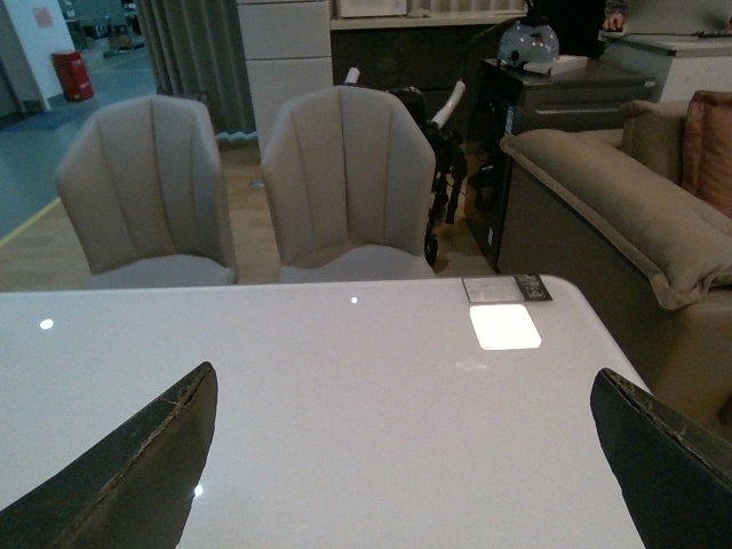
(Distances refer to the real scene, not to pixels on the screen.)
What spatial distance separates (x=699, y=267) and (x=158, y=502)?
3.709ft

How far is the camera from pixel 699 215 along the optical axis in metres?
1.060

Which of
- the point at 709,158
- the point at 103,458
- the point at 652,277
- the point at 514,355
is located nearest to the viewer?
the point at 103,458

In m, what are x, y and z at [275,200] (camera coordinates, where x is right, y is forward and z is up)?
(-0.228, 1.141, 0.198)

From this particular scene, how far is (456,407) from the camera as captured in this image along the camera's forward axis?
56.5 centimetres

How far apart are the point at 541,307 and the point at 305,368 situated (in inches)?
15.47

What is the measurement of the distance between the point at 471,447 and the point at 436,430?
4.5cm

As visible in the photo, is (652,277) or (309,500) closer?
(309,500)

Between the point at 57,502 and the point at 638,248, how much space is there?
4.024 feet

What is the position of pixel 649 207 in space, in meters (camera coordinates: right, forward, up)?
(0.683, 1.092, 0.175)

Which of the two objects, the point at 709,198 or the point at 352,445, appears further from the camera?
the point at 709,198

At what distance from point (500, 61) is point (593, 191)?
3.296 ft

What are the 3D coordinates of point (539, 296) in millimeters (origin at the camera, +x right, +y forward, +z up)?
(288, 757, -28)

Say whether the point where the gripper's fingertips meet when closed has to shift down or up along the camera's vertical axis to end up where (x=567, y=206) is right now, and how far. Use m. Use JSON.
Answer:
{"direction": "up", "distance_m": 0.248}

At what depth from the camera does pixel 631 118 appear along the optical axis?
1.513 meters

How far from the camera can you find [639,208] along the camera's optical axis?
3.633 feet

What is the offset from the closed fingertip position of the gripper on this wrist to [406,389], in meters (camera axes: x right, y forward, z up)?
(0.044, 0.491, -0.120)

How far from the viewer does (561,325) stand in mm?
700

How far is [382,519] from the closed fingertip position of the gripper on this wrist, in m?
0.408

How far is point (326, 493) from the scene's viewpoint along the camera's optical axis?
0.470 metres

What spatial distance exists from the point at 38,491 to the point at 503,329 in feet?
2.226

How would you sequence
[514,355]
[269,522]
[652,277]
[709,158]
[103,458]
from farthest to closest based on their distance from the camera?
1. [709,158]
2. [652,277]
3. [514,355]
4. [269,522]
5. [103,458]

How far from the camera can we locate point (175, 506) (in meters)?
0.082

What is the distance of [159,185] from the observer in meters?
1.221

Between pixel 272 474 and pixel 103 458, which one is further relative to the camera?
pixel 272 474

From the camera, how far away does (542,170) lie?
1538 millimetres

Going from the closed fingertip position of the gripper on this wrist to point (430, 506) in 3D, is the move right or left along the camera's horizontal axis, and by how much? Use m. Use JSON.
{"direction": "right", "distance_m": 0.057}
